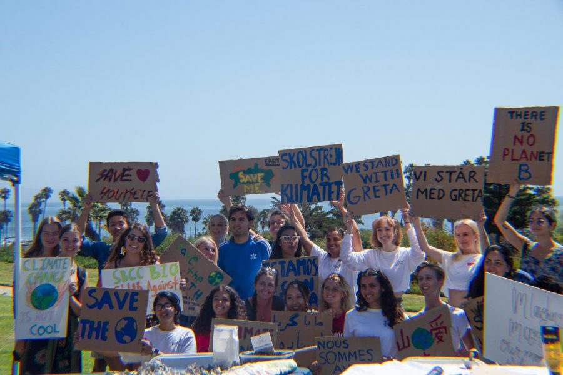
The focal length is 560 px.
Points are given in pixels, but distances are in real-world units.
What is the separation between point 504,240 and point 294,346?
1851cm

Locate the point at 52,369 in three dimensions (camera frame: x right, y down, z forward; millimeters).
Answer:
(-2354, 1872, 5785)

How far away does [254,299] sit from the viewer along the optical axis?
5.92m

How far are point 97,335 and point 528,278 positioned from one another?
3.84 m

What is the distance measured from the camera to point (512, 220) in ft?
88.7

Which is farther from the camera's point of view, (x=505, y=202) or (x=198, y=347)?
(x=505, y=202)

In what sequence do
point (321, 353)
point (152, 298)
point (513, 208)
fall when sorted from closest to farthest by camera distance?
point (321, 353)
point (152, 298)
point (513, 208)

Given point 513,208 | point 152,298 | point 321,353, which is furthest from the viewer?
point 513,208

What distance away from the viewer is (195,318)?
637 centimetres

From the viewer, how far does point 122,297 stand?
5.02m

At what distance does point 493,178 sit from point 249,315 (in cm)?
317

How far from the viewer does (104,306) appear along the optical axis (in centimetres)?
505

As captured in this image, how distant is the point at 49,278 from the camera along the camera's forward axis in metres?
5.54

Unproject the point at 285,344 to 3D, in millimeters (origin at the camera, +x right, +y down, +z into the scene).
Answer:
(37, 1442, 5188)

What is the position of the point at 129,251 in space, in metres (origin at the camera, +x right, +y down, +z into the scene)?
(-1.56, 0.66, 5.81)

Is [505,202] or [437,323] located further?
[505,202]

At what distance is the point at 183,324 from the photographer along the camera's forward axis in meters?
6.33

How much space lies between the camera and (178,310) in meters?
5.34

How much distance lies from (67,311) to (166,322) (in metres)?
1.18

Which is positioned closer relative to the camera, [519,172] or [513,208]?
[519,172]

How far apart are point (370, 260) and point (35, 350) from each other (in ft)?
11.8

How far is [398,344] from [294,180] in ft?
10.0

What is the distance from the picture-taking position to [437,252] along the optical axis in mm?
6184
